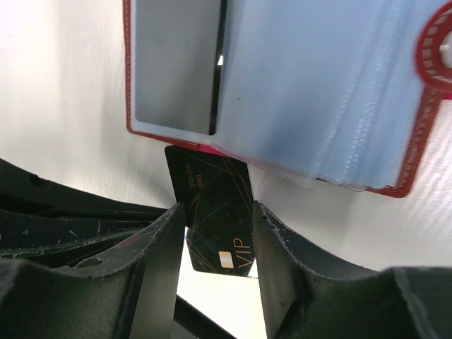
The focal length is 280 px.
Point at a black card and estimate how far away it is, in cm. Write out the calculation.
Position in the image: (212, 185)
Endpoints: (204, 152), (233, 275)
Size in pixels = sqrt((233 - 204)^2 + (275 - 152)^2) = 126 px
Real size ≈ 7.9 cm
Distance from the camera = focal length * real size / size in pixels = 280 * 7.9 / 126 = 17.6 cm
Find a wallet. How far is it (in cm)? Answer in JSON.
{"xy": [233, 78], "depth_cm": 12.7}
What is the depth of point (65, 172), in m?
0.229
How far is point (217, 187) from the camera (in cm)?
15.9
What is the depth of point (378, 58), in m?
0.101
